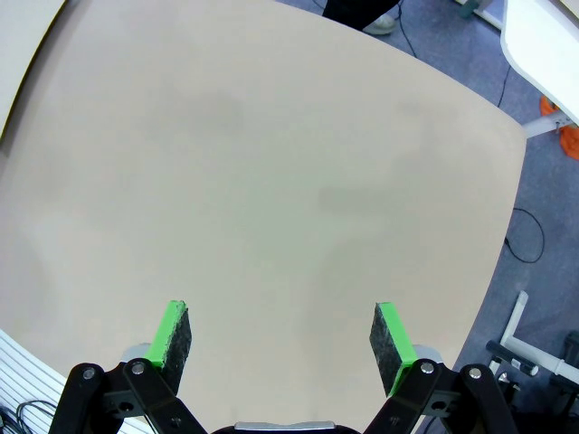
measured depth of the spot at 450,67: 1.31 metres
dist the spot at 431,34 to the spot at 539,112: 0.74 metres
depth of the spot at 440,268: 0.38 metres
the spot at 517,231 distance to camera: 1.35 metres
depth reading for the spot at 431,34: 1.31 metres
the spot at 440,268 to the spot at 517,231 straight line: 1.35 metres
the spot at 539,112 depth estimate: 1.35 metres
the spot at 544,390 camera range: 1.30 metres
